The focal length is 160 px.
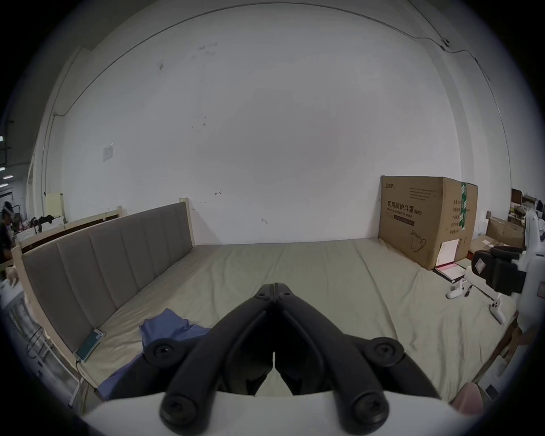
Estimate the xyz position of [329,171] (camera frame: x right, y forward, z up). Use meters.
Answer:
(0.400, 1.060, 0.334)

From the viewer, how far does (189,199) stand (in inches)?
44.74

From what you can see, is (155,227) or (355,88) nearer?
(155,227)

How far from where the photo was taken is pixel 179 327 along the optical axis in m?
0.381

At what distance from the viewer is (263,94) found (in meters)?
0.955

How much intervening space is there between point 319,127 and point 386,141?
0.570 meters

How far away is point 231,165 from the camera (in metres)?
1.075

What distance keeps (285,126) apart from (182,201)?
0.935 metres

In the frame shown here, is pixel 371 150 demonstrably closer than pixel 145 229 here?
No

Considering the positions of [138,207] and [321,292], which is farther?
[138,207]

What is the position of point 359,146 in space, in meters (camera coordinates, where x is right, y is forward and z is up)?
(0.644, 1.007, 0.538)

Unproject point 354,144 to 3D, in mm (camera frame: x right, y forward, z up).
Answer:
(598, 1007, 548)

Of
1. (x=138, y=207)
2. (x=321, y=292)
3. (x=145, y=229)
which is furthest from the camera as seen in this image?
(x=138, y=207)

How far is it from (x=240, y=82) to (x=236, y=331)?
1416 mm

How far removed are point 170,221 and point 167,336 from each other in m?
0.727

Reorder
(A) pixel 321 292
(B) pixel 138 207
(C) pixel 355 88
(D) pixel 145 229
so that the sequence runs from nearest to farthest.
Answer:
(A) pixel 321 292
(D) pixel 145 229
(C) pixel 355 88
(B) pixel 138 207

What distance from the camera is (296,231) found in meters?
1.154

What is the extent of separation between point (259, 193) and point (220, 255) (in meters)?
0.495

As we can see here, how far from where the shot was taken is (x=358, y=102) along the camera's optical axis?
92.4 centimetres

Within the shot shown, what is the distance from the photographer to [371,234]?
114.0cm

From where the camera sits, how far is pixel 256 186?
110.1 centimetres

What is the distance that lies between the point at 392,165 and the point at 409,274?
0.868 m

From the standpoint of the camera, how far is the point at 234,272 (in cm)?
77.2
